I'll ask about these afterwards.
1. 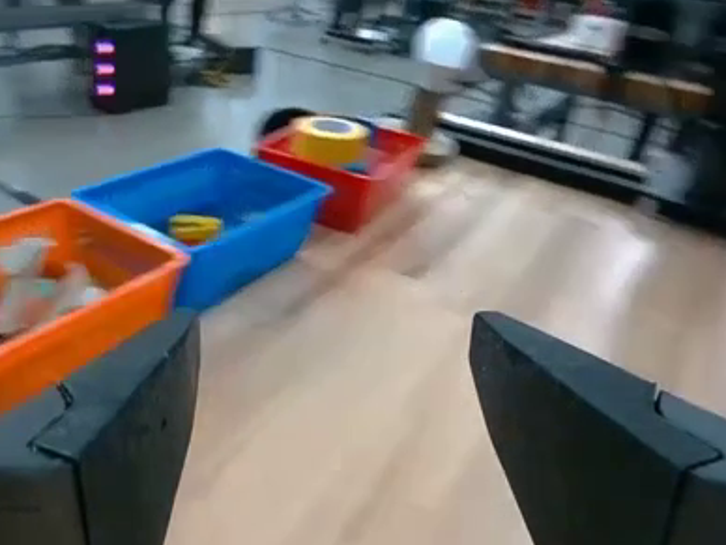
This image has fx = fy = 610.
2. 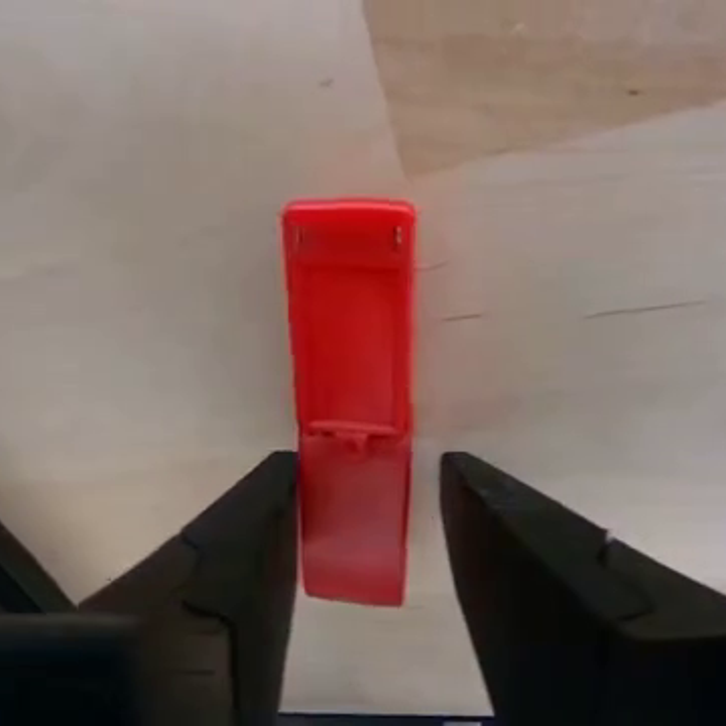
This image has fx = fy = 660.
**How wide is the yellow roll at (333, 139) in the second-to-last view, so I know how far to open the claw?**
0.066m

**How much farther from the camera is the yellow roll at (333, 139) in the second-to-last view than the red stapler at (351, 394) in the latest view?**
0.411m

